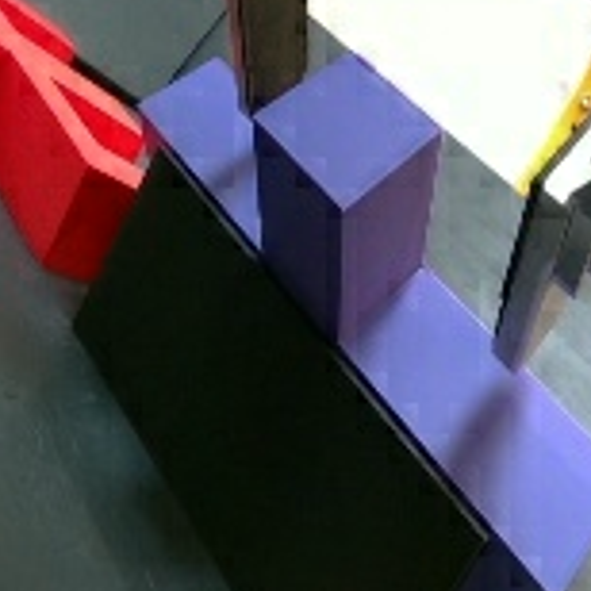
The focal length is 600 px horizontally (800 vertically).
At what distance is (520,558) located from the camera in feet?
0.384

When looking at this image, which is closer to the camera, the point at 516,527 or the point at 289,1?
the point at 516,527

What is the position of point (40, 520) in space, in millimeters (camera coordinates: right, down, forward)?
(-50, 33, 121)

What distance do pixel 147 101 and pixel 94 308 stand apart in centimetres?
5.1

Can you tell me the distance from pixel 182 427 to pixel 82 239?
7.4cm

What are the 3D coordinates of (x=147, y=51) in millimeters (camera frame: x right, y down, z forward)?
(-122, -152, 514)

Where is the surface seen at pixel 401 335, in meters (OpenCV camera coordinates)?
(0.026, 0.007, 0.145)

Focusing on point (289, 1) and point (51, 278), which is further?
point (51, 278)

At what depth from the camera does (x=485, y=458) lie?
0.128m

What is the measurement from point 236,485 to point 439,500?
0.169 ft

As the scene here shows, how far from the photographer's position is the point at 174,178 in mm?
171

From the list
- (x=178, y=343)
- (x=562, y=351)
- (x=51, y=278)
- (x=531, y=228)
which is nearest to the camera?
(x=531, y=228)

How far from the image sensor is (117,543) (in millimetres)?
130

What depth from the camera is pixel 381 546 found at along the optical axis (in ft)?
0.416

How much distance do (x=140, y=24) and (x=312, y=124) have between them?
1.378ft

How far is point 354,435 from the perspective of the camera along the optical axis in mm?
134

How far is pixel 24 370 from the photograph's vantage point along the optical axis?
0.502ft

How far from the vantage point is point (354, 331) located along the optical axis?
0.146 metres

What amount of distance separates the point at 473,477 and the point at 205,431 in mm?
68

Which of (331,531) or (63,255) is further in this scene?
(63,255)

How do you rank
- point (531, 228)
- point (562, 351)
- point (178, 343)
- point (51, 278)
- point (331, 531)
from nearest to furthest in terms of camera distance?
point (531, 228) → point (331, 531) → point (178, 343) → point (51, 278) → point (562, 351)

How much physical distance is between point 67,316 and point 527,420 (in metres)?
0.134

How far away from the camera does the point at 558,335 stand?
40.1cm
